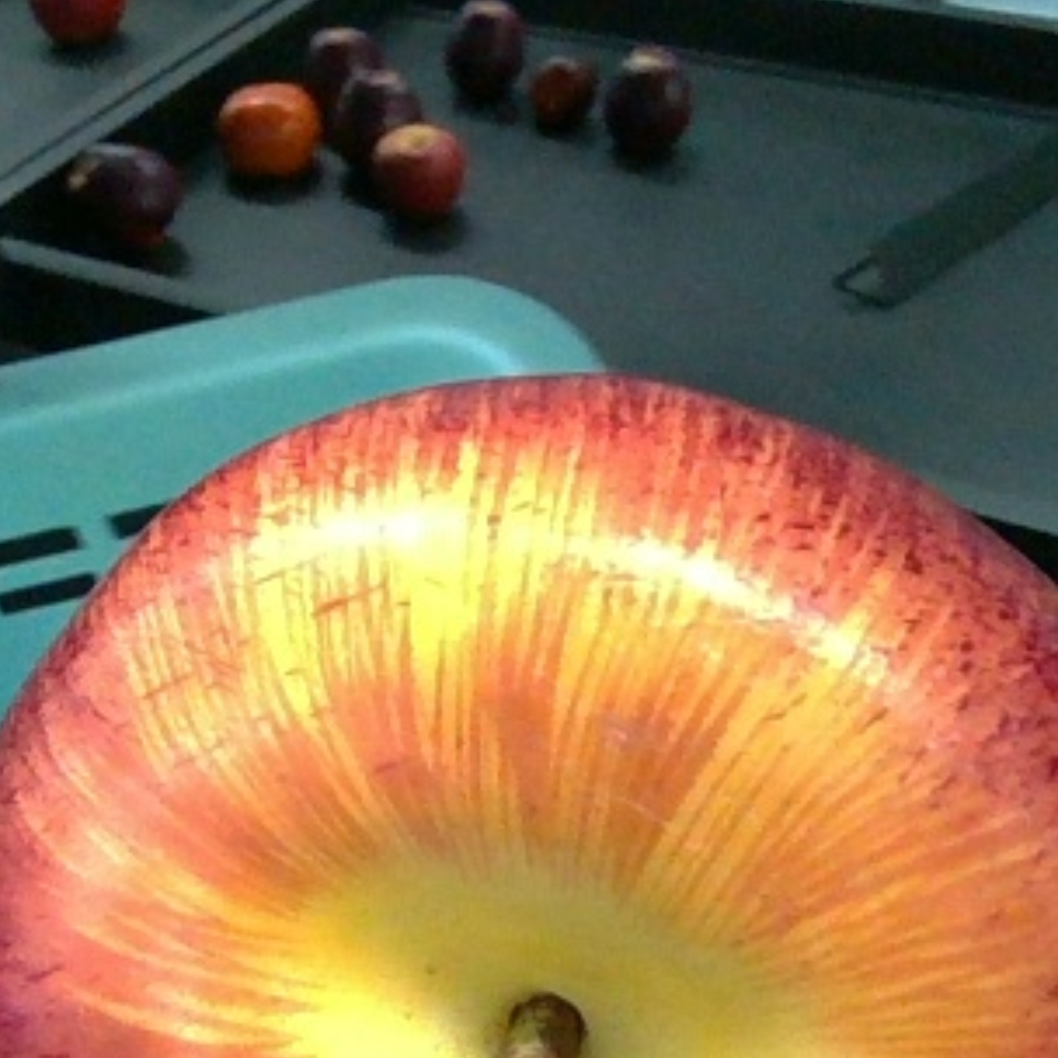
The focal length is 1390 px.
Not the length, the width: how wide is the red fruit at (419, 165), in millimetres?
75 millimetres

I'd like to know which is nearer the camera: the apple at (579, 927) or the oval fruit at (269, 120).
The apple

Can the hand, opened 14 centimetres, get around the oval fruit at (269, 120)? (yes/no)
Yes

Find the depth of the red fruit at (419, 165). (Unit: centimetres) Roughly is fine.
109 centimetres

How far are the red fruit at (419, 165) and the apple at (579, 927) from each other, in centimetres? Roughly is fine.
108 centimetres

